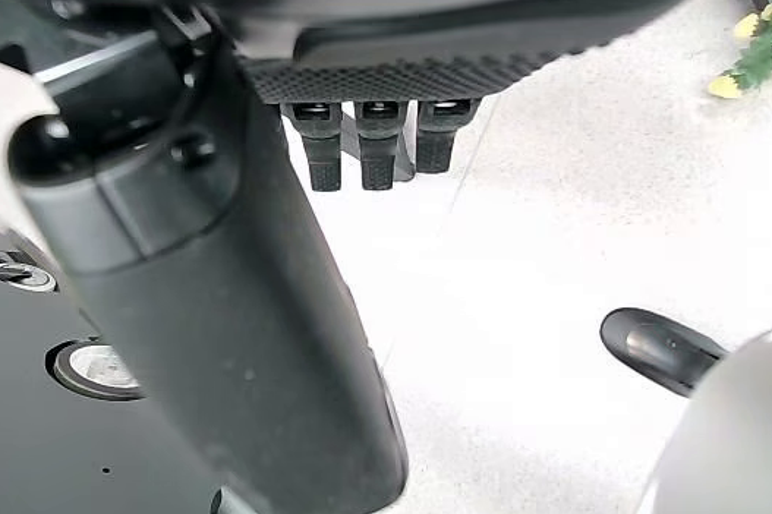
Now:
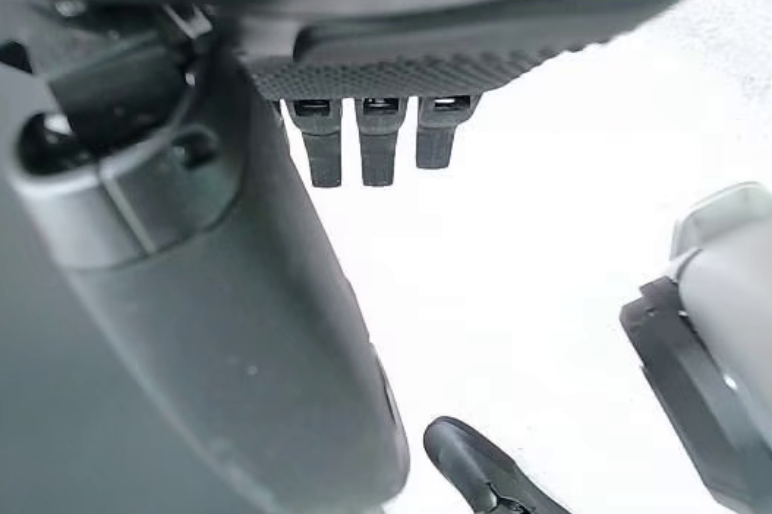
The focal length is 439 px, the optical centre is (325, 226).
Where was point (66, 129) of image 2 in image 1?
on the gripper
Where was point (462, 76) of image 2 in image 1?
on the gripper
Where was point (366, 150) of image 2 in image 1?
on the gripper
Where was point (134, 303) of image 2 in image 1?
on the gripper
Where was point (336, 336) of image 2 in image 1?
on the gripper
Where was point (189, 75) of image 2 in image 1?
on the gripper
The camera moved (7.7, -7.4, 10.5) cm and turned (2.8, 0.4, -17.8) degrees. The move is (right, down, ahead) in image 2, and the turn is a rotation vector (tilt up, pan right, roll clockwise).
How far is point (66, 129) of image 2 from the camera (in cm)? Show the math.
In image 1: it moves with the camera, so can't triangulate
Estimated depth ≈ 5.3 cm
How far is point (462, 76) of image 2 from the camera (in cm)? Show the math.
In image 1: it moves with the camera, so can't triangulate
Estimated depth ≈ 8.1 cm
